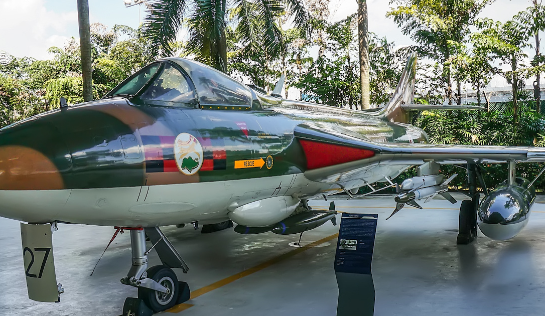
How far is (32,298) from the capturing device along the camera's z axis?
4.95 meters

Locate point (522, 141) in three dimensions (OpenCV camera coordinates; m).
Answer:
(8.66, -0.59, 17.23)

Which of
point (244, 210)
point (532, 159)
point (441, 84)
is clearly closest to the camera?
point (244, 210)

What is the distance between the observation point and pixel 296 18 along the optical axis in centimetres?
1605

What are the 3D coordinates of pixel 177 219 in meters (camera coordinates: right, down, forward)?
(-1.03, 0.68, 5.63)

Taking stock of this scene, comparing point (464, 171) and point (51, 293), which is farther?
point (464, 171)

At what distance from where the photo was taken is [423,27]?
2046 centimetres

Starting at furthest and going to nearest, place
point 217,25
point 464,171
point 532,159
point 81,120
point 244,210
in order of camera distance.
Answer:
1. point 464,171
2. point 217,25
3. point 532,159
4. point 244,210
5. point 81,120

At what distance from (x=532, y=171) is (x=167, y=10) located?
40.5ft

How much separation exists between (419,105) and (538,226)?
143 inches

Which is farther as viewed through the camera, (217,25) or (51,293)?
(217,25)

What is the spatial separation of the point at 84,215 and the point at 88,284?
2.79m

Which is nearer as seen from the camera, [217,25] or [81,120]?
[81,120]

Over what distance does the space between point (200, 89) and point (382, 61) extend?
18.6 meters

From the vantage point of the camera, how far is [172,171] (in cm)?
517

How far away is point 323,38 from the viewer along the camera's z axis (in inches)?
956

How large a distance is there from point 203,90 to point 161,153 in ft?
3.92

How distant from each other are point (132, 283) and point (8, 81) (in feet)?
115

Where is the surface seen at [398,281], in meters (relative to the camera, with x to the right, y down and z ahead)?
(1.70, 1.66, 6.74)

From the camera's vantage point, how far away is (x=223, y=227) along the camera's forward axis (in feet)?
37.3

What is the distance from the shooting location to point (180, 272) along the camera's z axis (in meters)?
7.79

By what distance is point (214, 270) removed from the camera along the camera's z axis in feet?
25.5

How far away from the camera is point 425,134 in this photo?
11724 mm
